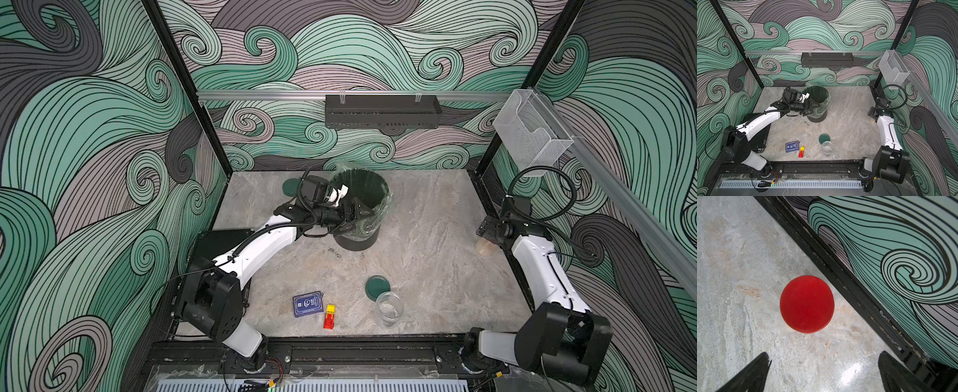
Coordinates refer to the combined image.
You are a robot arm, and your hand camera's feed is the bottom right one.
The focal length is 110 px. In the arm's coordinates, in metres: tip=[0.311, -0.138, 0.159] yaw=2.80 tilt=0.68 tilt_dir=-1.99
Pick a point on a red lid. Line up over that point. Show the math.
Red lid: at (806, 304)
Going straight down, the gripper lands at: (817, 335)
Error right in the picture ≈ -0.017 m
Error up in the picture ≈ 0.047 m
Picture right, in the arm's axes = (cos(yaw), sin(yaw)) = (cos(2.80), sin(2.80)) = (-0.942, 0.335)
Picture up, in the arm's axes = (-sin(yaw), cos(yaw)) = (-0.335, -0.942)
Move = error right × picture right + error up × picture up = -0.017 × (-0.942, 0.335) + 0.047 × (-0.335, -0.942) = (0.000, -0.050) m
Target = tip + move = (0.311, -0.138) + (0.000, -0.050) = (0.311, -0.188) m
Length of the move = √(0.000² + (-0.050)²) = 0.050 m
Lined up before the move (within 0.02 m)? 0.050 ≥ 0.02, so no
